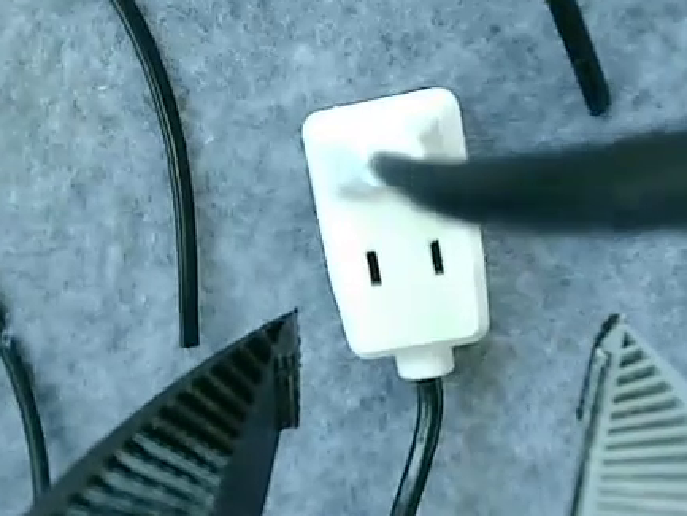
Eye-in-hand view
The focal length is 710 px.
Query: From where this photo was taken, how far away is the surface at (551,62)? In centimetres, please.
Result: 14 centimetres
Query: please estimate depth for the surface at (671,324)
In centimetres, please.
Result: 14 centimetres
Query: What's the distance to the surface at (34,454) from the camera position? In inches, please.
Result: 7 inches
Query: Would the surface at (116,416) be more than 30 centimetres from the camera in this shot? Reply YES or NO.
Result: NO
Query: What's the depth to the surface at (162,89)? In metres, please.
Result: 0.15 metres
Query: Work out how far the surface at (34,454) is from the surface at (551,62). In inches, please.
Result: 6 inches
